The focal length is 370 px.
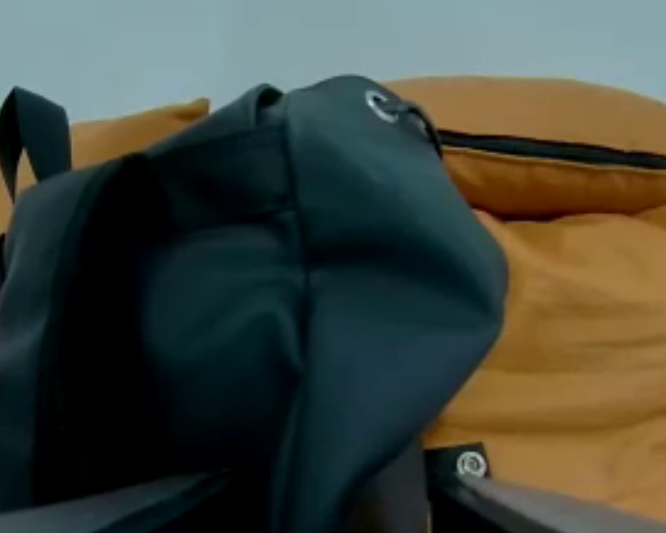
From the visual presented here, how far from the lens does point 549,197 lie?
10.12 inches

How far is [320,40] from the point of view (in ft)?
1.360

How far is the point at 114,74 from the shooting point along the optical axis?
19.25 inches

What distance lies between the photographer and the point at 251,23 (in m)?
0.424

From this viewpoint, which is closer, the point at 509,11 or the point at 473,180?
the point at 473,180

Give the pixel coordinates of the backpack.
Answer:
[217, 310]

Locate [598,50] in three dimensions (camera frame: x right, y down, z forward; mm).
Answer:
(294, -248, 335)

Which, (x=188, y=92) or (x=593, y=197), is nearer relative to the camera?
(x=593, y=197)

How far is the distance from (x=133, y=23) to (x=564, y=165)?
0.576 meters

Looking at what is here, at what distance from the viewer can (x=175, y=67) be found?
465 mm

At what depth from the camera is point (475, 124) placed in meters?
0.250

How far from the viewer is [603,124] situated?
0.234m

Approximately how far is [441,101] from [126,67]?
1.555 feet

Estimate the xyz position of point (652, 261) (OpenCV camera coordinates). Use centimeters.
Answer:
(20.3, -0.7, 19.3)

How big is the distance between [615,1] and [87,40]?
719mm

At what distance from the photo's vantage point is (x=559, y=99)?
0.828 ft

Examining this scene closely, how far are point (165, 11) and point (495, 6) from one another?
0.422m
